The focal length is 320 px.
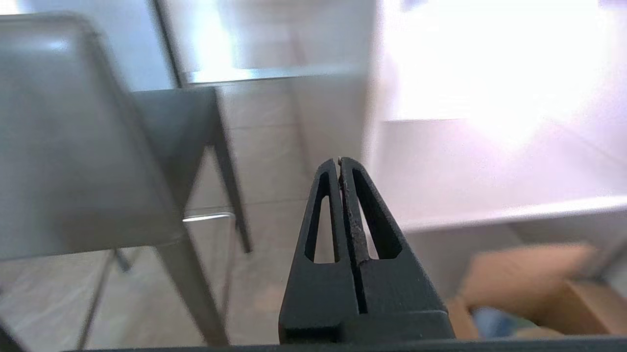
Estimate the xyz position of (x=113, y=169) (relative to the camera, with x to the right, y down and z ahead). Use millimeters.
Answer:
(-206, -9, 318)

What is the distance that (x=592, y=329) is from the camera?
62.8cm

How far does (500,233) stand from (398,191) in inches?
21.63

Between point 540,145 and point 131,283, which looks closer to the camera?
point 540,145

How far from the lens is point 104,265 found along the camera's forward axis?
100.3 centimetres

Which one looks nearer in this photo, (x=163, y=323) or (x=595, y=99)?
(x=595, y=99)

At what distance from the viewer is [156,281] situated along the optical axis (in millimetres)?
952

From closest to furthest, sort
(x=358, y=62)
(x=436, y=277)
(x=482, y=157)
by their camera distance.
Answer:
(x=358, y=62), (x=482, y=157), (x=436, y=277)

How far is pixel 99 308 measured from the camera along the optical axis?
0.89 m

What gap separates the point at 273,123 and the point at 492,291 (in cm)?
130.0

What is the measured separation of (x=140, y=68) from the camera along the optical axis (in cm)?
191.8

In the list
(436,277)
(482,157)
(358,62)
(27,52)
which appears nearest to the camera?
(27,52)

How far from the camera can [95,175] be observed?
0.32 m

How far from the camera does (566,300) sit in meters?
0.69

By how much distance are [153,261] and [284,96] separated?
4.130ft

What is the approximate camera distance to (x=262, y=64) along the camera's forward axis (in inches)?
81.88

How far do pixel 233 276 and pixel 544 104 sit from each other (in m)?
0.98

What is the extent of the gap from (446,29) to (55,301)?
4.123 feet

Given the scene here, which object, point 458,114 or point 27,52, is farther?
point 458,114

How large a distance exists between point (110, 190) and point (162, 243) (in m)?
0.10

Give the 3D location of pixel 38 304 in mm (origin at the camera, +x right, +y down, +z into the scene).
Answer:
(-801, 367, 901)

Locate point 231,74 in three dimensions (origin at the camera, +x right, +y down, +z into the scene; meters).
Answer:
(-0.559, -0.695, 2.100)

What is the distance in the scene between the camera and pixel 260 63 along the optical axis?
6.805 feet
